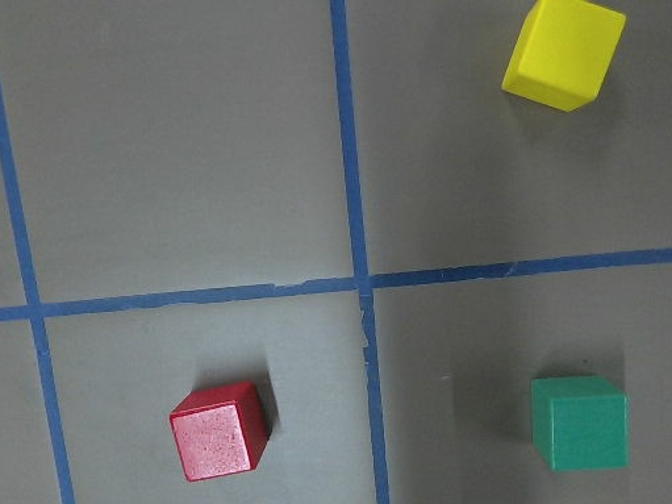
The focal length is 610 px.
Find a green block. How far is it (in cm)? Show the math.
Position in the image: (580, 413)
Edges: (532, 424), (626, 421)
Span in pixels = √((626 − 532)² + (424 − 421)²) = 94 px
Actual span ≈ 6.1 cm
Distance = focal length × actual span / span in pixels = 610 × 6.1 / 94 = 39.6 cm
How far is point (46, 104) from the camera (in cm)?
42.0
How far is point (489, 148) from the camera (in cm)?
41.2
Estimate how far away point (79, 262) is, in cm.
43.8
